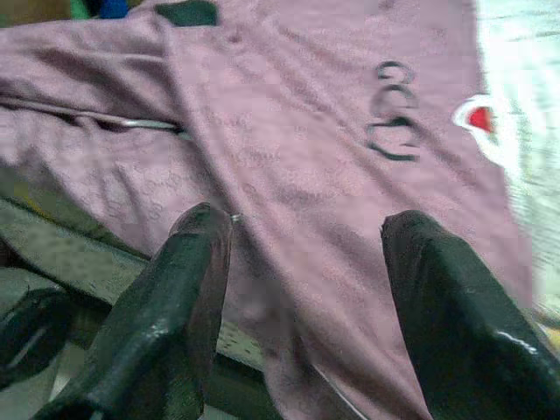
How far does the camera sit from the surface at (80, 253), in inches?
About 13.9 inches from the camera.
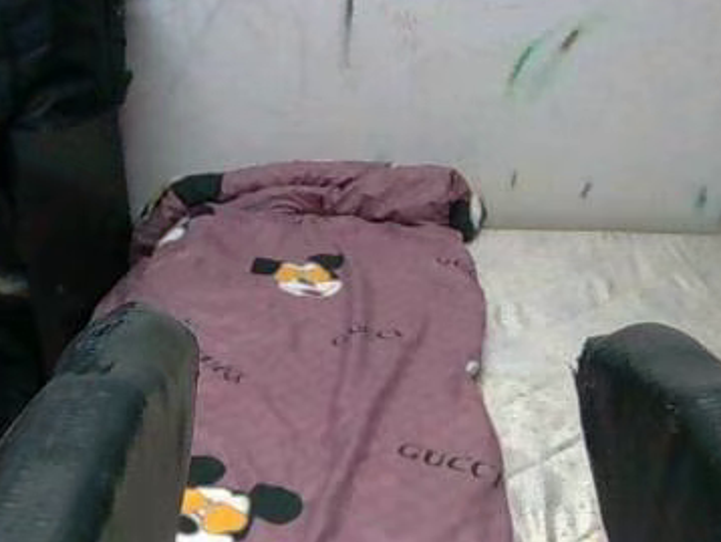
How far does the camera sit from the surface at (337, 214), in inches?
About 52.5 inches from the camera.
